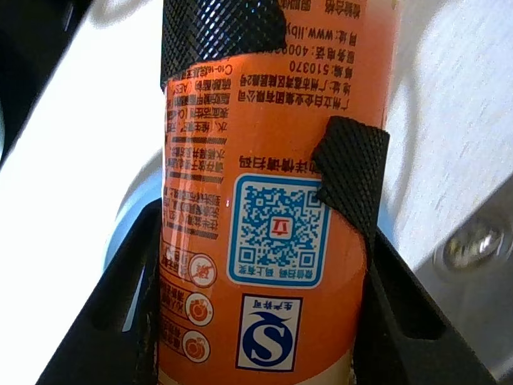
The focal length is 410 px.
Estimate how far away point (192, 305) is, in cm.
9.5
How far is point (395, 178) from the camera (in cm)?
27.3
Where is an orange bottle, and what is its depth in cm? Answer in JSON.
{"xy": [264, 252], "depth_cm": 8.7}
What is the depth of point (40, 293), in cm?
28.4
